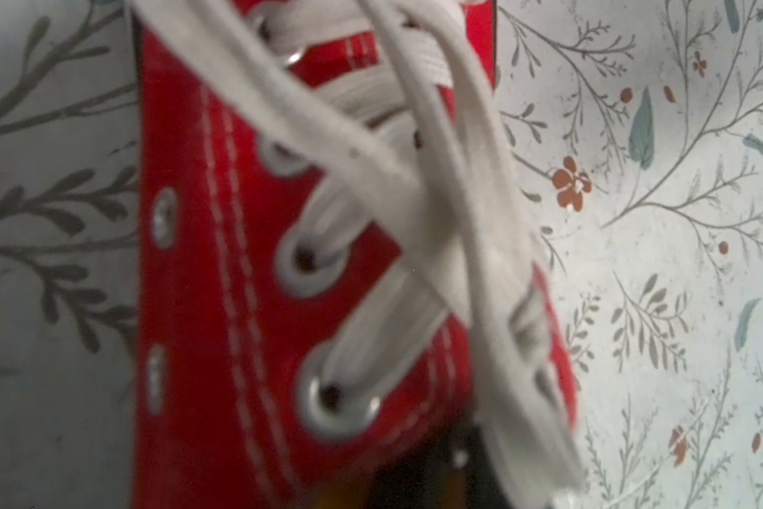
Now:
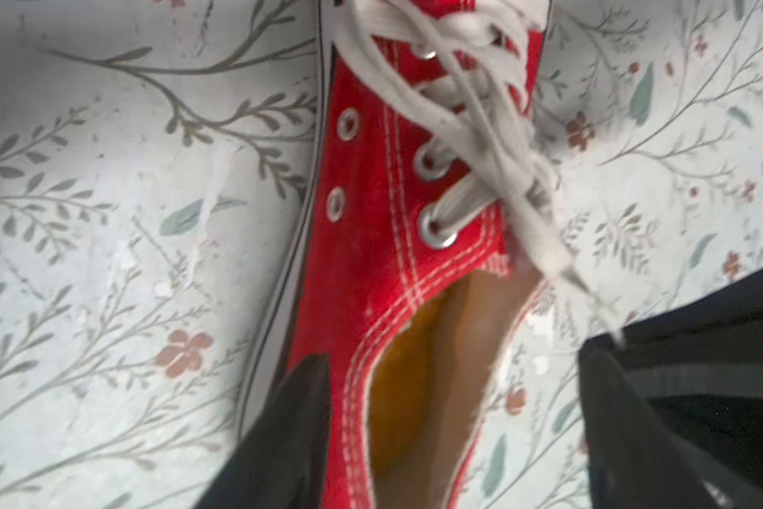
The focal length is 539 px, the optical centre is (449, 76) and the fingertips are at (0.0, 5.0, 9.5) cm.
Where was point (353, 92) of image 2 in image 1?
[169, 152]
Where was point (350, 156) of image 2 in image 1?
[168, 278]
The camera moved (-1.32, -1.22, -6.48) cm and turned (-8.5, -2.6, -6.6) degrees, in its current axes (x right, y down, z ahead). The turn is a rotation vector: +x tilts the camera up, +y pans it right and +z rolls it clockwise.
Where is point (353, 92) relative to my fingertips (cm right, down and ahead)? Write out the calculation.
Match in image 1: (169, 152)
Lens distortion: small
Without the rotation = (169, 152) rotated by (8.5, 2.6, 6.6) degrees = (199, 41)
Shift in x = 199 - 353 = -154 px
Pixels from centre = 199 - 449 = -250 px
Depth = (focal length * move right - pixels from centre * move ahead) / shift = (539 * (-1.32) - (-250) * (-6.48)) / (-154) = (-711.48 - 1620) / (-154) = -2331.48 / (-154) = 15.1 cm
Right of the camera = (x - centre x) * depth / focal length = (353 - 449) * 15.1 / 539 = -2.7 cm
Down from the camera = (y - centre y) * depth / focal length = (92 - 76) * 15.1 / 539 = 0.4 cm
Offset = (right, down, depth) - fingertips = (-2.7, 0.4, 15.1) - (0.0, 5.0, 9.5) = (-2.7, -4.6, 5.6) cm
Is that point where the fingertips would close? no
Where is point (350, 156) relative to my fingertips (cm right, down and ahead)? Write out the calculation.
Match in image 1: (168, 278)
Lens distortion: small
Without the rotation = (168, 278) rotated by (8.5, 2.6, 6.6) degrees = (193, 158)
Shift in x = 193 - 350 = -157 px
Pixels from centre = 193 - 449 = -256 px
Depth = (focal length * move right - pixels from centre * move ahead) / shift = (539 * (-1.32) - (-256) * (-6.48)) / (-157) = (-711.48 - 1658.88) / (-157) = -2370.36 / (-157) = 15.1 cm
Right of the camera = (x - centre x) * depth / focal length = (350 - 449) * 15.1 / 539 = -2.8 cm
Down from the camera = (y - centre y) * depth / focal length = (156 - 76) * 15.1 / 539 = 2.2 cm
Offset = (right, down, depth) - fingertips = (-2.8, 2.2, 15.1) - (0.0, 5.0, 9.5) = (-2.8, -2.8, 5.6) cm
Is that point where the fingertips would close? no
